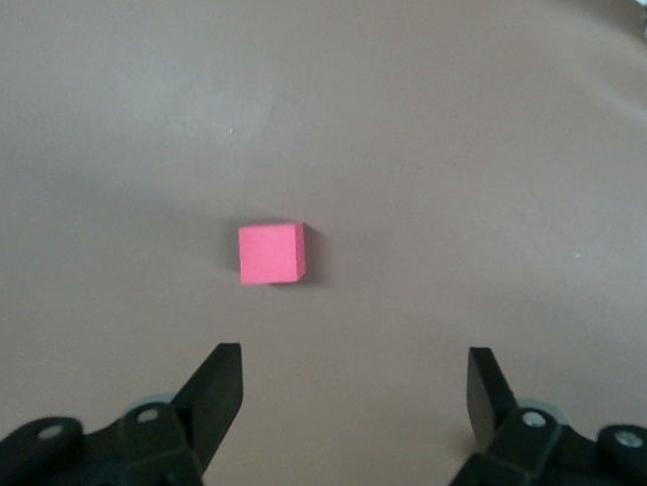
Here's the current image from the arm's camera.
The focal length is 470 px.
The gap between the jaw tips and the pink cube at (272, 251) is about 33.6 cm.
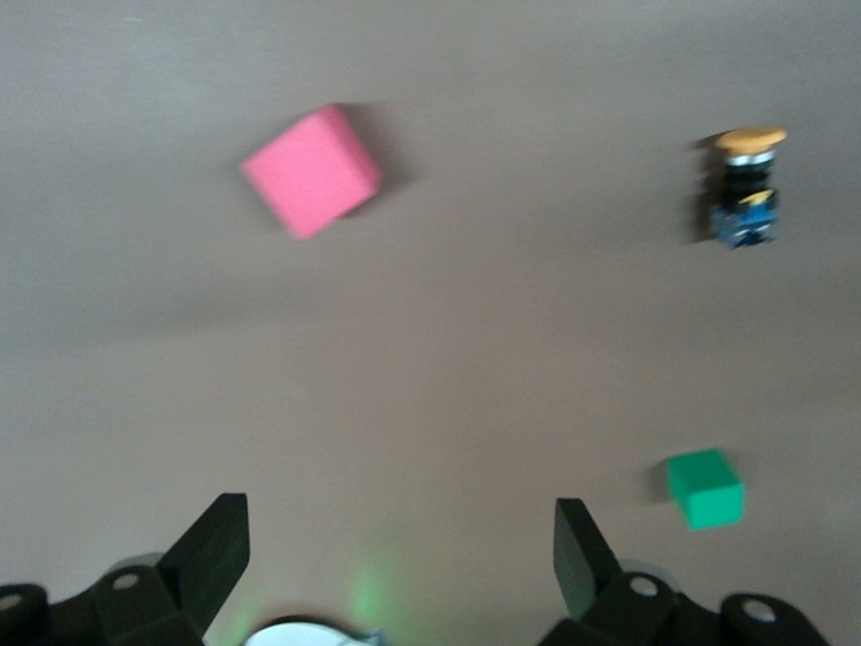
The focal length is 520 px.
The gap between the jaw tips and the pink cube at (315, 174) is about 23.8 cm.
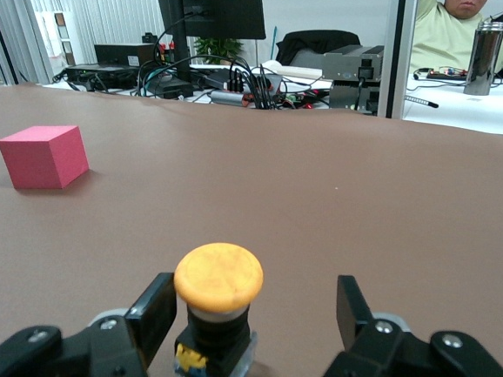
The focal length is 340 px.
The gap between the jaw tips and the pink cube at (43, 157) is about 33.5 cm.
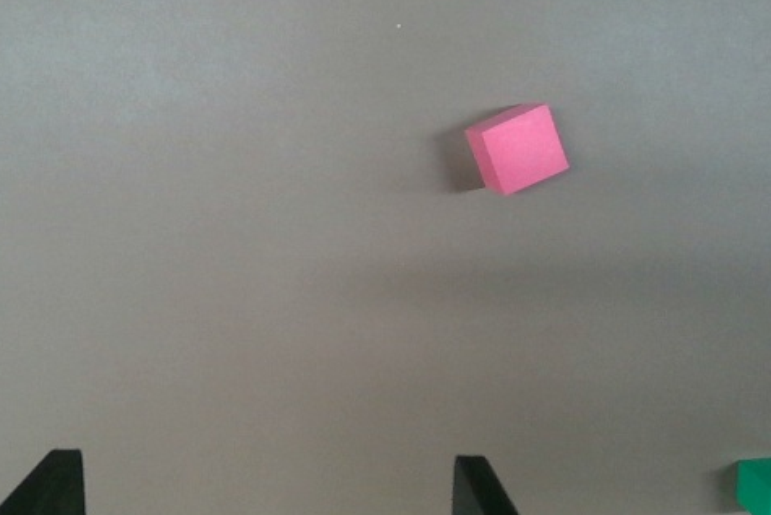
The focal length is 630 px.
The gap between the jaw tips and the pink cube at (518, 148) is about 44.0 cm.
